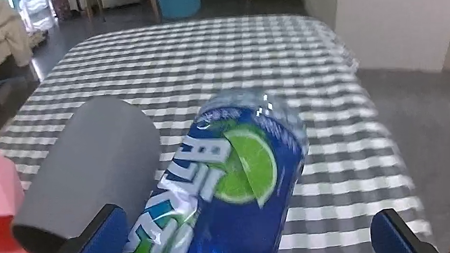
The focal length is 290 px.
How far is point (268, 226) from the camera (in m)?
0.118
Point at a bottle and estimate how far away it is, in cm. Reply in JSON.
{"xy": [222, 209], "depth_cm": 11.4}
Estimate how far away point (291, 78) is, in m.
0.290
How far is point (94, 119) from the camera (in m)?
0.154
